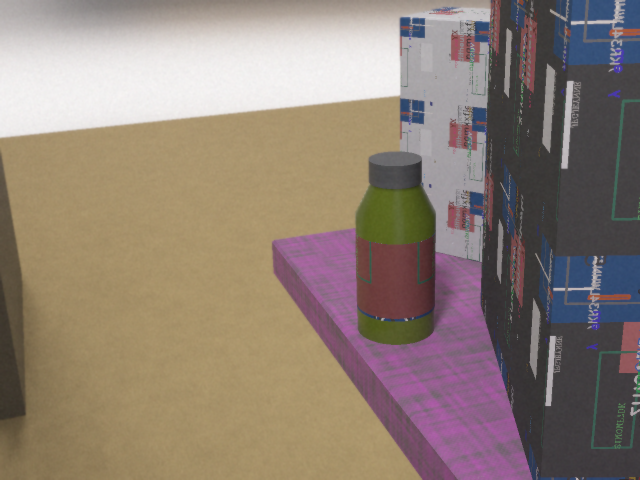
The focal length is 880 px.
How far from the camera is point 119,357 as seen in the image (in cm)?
224.0

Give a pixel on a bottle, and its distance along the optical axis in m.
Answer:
(395,252), 0.488 m

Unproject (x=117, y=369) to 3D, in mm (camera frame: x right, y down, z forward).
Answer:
(-501, 321, 2182)

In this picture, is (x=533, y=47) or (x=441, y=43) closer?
(x=533, y=47)

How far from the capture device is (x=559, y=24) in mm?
319

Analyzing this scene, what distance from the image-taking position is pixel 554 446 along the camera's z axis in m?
0.363

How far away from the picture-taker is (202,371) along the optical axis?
84.98 inches

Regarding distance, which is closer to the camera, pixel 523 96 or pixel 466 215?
pixel 523 96

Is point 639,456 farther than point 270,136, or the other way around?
point 270,136

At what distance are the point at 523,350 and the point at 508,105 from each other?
0.120 meters

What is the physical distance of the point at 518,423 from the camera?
42.1 cm

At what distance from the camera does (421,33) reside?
589 mm

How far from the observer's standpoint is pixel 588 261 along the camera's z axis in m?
0.333

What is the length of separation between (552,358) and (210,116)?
4481 millimetres

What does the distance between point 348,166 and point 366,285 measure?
327.0 cm

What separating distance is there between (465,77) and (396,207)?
0.141 metres

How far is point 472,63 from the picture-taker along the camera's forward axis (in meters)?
0.573

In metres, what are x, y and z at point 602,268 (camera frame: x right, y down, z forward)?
(0.107, 0.011, 0.333)
